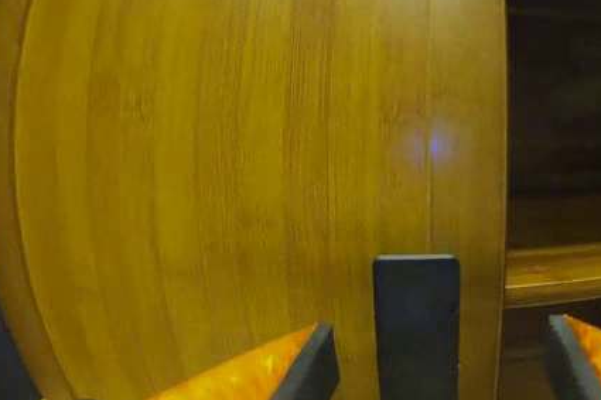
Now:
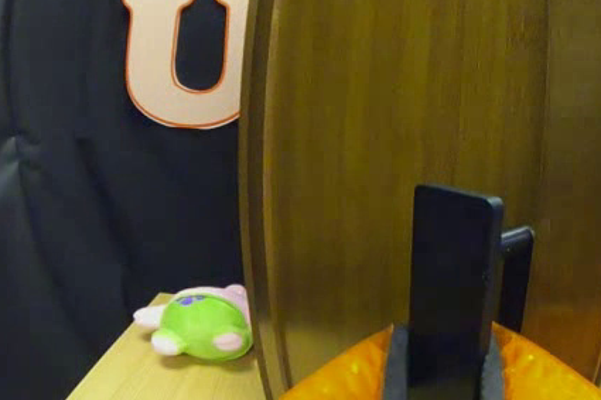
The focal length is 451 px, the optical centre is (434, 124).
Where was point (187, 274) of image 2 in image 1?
hidden
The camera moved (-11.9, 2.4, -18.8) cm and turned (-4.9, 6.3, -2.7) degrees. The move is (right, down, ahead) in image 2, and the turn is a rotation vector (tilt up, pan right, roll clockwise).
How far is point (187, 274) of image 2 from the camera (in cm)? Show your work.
Same point in image 1: hidden, so can't triangulate
Depth by eye ≈ 76.4 cm
